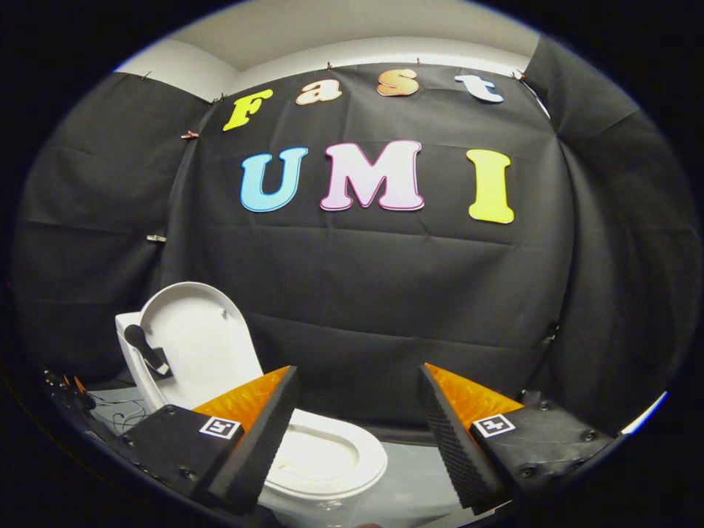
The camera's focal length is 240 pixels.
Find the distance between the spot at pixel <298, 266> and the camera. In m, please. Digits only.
0.816
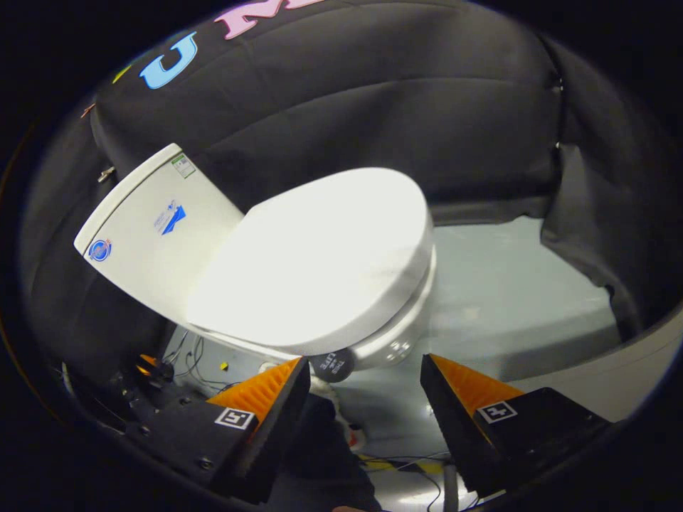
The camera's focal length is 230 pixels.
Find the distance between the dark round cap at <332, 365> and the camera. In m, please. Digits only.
0.185
